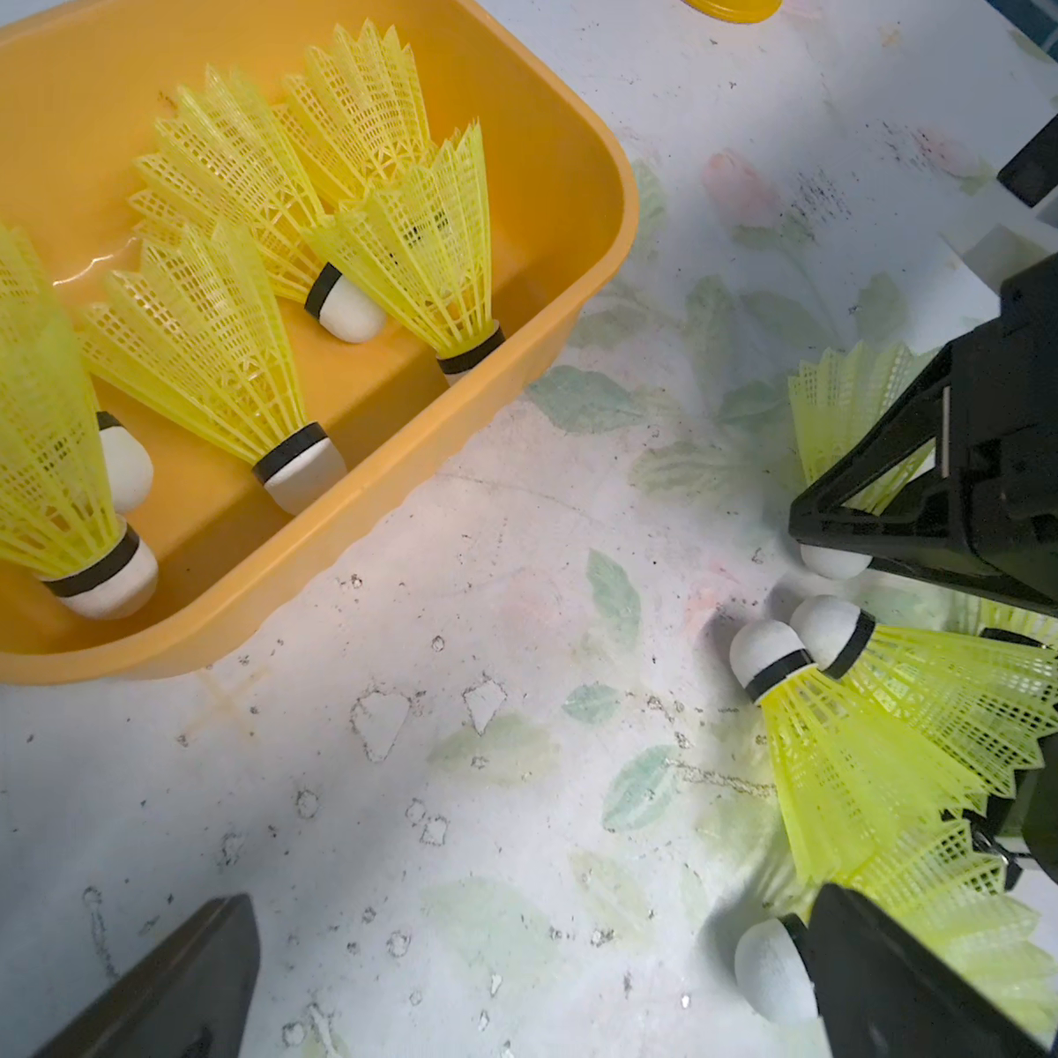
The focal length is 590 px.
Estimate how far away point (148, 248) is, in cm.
17.4
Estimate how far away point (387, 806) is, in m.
0.189
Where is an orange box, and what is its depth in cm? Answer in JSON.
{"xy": [6, 126], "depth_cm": 17.7}
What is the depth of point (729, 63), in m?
0.337
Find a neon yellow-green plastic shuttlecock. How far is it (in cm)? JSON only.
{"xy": [353, 112], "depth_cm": 20.9}
